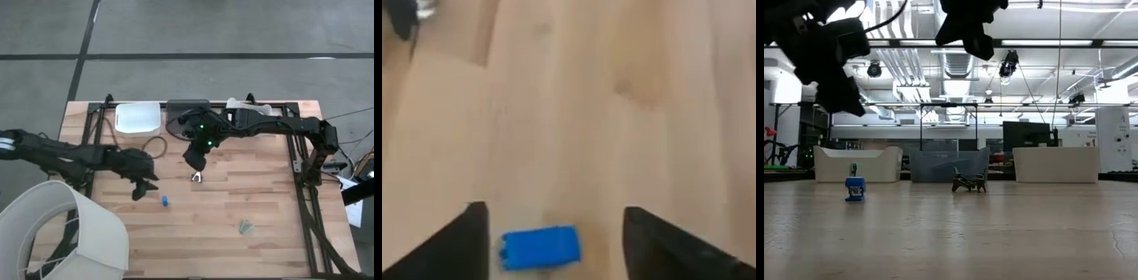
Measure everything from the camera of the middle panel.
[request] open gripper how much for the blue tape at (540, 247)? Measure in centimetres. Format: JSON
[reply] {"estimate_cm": 2.1}
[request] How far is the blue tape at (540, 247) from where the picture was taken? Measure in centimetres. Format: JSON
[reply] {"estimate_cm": 22.8}
